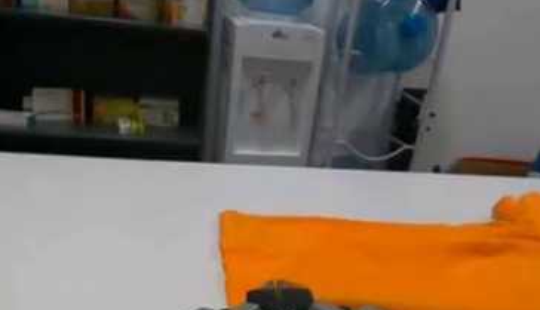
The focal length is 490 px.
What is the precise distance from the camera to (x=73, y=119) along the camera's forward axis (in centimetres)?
175.3

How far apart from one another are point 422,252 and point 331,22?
1491 mm

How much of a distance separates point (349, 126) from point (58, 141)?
45.79 inches

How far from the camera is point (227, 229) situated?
17.86 inches

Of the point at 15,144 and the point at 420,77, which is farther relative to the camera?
the point at 420,77

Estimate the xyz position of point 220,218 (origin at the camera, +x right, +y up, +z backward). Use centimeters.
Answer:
(-4.8, -6.2, -47.0)

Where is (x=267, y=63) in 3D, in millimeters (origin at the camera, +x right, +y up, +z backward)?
(-9, 290, -1577)

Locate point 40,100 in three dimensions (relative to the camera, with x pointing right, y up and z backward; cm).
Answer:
(-80.9, 19.3, -169.9)

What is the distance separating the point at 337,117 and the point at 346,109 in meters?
0.063

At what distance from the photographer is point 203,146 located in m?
1.733

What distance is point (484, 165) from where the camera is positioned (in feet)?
7.333

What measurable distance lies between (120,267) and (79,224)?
8.1cm

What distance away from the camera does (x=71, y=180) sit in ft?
1.711

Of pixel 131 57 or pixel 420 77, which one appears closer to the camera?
pixel 131 57

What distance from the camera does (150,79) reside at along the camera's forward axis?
186.6 centimetres

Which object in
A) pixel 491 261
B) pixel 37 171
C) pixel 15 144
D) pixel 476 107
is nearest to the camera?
pixel 491 261

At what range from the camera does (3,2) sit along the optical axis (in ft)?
5.339

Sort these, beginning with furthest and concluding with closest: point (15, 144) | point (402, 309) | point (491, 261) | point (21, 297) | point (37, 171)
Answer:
point (15, 144), point (37, 171), point (491, 261), point (402, 309), point (21, 297)

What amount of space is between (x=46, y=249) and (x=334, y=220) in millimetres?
272

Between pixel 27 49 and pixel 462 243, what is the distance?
1.723 meters

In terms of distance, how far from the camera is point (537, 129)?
7.559 feet

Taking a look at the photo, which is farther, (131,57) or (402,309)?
(131,57)

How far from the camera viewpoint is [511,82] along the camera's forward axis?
220.1cm
